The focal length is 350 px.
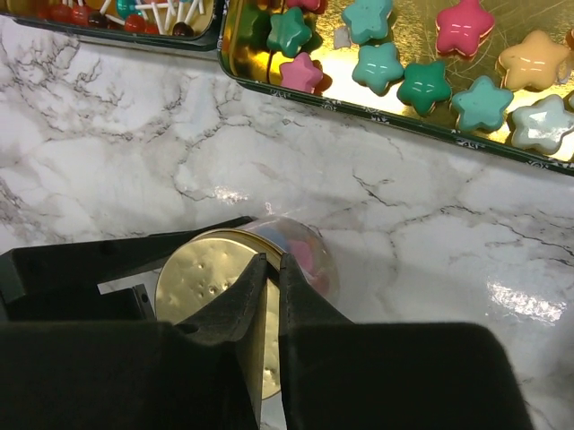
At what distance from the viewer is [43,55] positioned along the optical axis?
278 millimetres

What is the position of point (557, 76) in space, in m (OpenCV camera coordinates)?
(0.110, -0.058, 0.143)

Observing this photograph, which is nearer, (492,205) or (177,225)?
(492,205)

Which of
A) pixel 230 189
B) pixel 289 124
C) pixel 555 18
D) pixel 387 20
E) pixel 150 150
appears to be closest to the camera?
pixel 555 18

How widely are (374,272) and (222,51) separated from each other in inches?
5.43

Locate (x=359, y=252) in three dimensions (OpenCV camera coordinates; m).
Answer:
(0.040, 0.020, 0.201)

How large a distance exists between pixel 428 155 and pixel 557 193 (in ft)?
0.195

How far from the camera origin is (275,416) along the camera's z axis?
0.245 m

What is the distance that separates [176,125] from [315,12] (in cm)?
11.4

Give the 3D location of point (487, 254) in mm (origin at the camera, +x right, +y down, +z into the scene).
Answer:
(99, 19, 175)

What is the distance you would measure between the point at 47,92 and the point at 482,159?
31.9 centimetres

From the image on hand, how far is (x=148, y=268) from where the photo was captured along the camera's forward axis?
0.192m

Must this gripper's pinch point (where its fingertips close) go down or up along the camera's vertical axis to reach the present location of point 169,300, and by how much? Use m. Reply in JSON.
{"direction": "down", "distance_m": 0.022}

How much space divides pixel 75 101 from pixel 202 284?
0.669ft

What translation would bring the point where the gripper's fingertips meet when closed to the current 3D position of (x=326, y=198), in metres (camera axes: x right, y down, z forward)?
(0.027, -0.030, 0.055)

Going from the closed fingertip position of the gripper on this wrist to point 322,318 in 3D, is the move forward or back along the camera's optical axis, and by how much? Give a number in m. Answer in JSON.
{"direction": "back", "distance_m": 0.067}

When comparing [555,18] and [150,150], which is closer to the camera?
[555,18]

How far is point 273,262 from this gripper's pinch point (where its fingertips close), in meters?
0.003

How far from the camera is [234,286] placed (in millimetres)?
105

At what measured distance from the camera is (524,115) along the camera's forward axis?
14.4 centimetres

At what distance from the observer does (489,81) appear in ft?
0.484

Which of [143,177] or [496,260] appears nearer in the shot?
[496,260]

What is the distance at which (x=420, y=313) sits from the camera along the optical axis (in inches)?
7.61

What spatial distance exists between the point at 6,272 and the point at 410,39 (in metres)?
0.210

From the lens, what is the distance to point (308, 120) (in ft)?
0.657

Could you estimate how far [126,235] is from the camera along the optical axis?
0.273 meters

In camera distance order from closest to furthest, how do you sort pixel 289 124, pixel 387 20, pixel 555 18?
1. pixel 555 18
2. pixel 387 20
3. pixel 289 124
